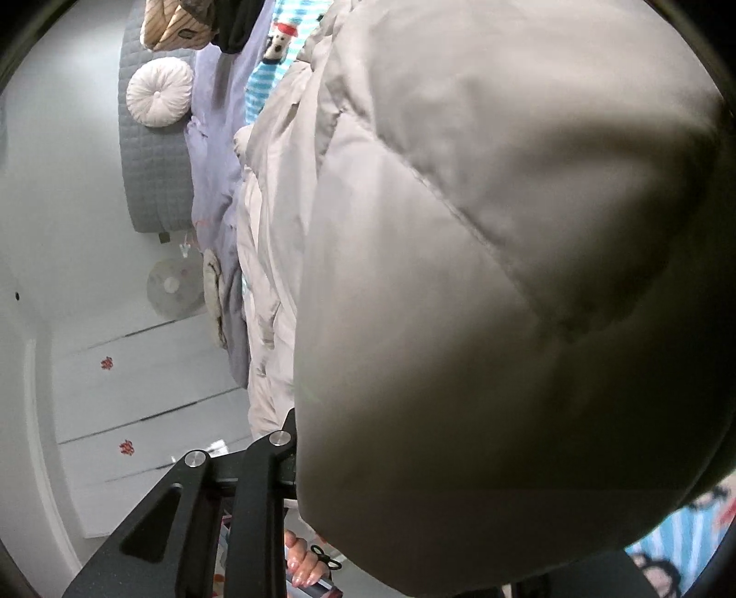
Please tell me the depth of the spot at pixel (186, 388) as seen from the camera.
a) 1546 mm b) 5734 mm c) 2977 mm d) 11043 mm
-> a
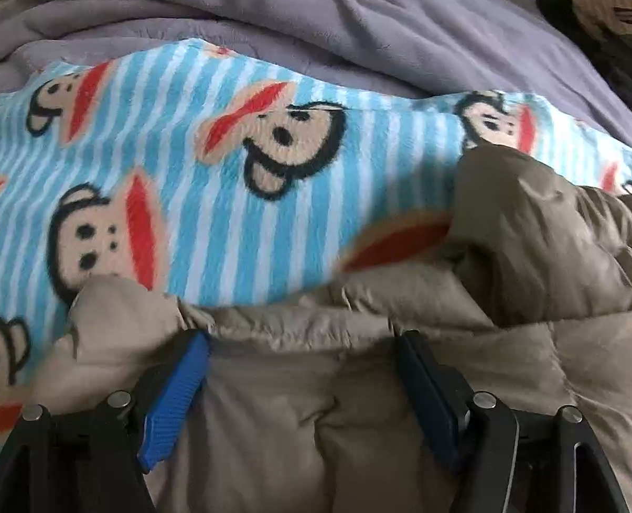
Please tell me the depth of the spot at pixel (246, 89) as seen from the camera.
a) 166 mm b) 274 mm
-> a
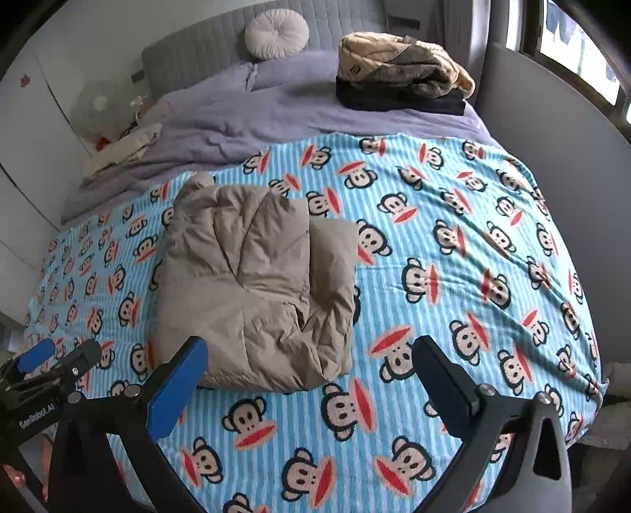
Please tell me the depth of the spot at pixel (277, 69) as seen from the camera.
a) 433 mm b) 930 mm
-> b
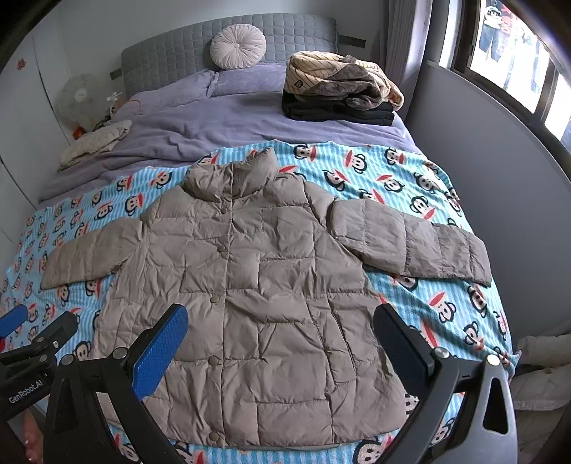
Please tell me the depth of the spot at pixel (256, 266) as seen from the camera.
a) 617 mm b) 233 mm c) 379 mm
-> c
